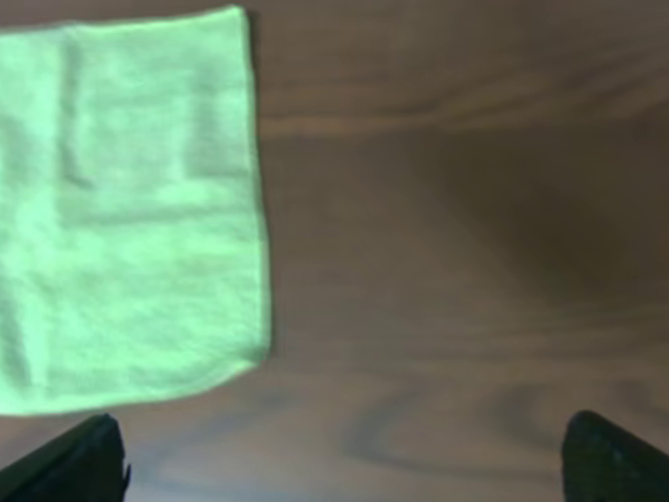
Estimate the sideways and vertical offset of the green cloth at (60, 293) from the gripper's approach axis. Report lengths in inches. 8 in to the left, 4 in down
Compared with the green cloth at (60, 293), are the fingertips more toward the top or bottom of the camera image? bottom
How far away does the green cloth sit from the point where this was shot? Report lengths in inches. 15 in
